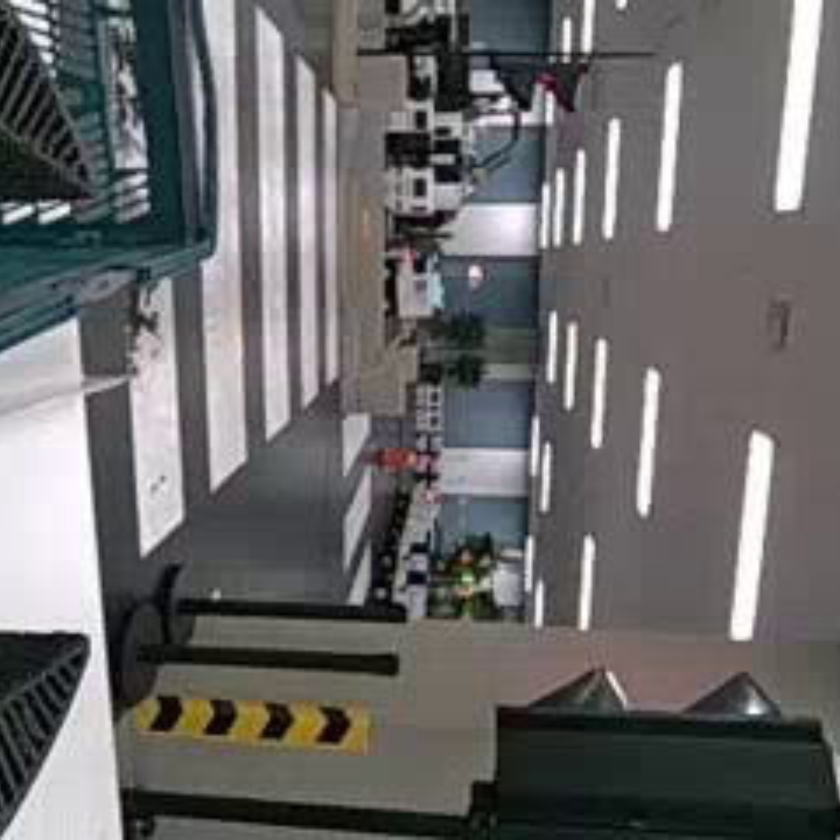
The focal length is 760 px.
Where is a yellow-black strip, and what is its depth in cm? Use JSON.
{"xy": [222, 722], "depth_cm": 246.8}
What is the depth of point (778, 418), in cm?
385.0
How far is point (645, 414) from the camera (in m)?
6.520
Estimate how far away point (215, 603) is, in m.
2.863
